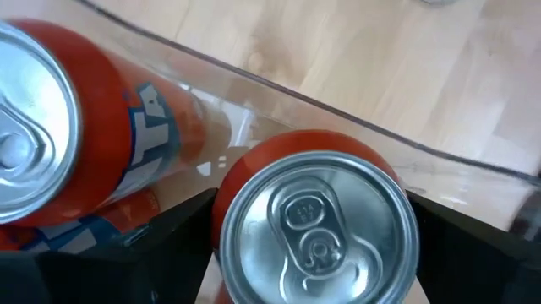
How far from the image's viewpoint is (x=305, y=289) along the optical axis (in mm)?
74

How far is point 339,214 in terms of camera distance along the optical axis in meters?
0.073

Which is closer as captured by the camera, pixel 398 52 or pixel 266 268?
pixel 266 268

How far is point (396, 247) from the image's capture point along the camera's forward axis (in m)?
0.074

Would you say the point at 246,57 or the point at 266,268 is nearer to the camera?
the point at 266,268

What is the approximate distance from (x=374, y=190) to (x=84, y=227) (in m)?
0.116

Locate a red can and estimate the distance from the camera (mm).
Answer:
(317, 224), 73 mm

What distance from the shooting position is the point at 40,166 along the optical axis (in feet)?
0.250

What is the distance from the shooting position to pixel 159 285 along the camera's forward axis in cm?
6.5

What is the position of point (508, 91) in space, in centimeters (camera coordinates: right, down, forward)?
(18.3, -4.9, 21.0)

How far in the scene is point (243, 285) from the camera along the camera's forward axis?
0.073 metres

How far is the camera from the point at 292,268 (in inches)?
2.91

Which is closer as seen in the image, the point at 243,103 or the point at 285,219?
the point at 285,219

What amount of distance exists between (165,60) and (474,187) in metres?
0.256

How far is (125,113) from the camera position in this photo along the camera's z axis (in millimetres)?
89

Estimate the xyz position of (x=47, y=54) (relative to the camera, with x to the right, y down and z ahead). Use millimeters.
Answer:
(-60, -27, 73)

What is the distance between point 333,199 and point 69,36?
0.308 ft
